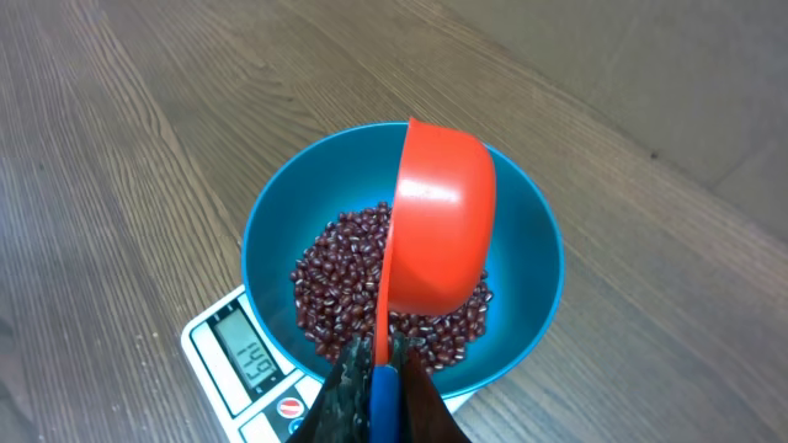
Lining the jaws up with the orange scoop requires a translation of 1.6 cm to the right and 3.0 cm up.
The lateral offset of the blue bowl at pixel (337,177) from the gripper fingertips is 3.7 cm to the left.
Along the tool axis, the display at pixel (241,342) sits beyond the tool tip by 13.4 cm.
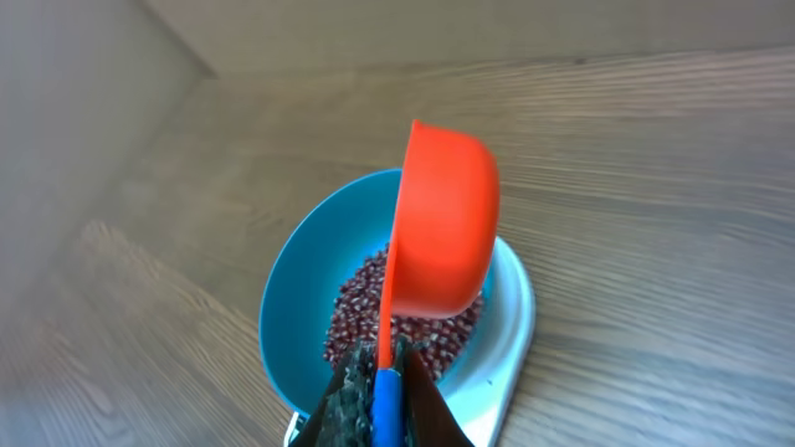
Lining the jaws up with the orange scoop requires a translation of 1.4 cm to the right and 3.3 cm up.
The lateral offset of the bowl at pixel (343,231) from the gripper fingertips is 4.2 cm to the left.
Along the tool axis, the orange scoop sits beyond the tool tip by 2.8 cm.
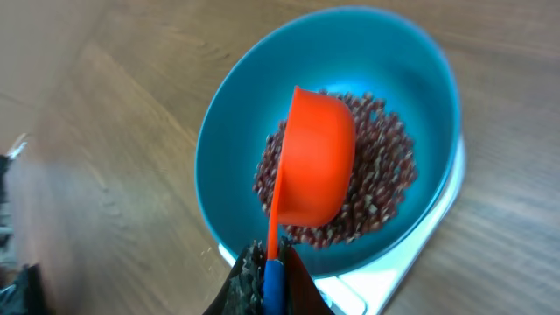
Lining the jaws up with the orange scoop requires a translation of 1.6 cm to the right and 2.0 cm up.
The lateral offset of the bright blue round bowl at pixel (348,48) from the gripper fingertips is 5.0 cm to the right.
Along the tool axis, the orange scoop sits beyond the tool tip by 3.5 cm.
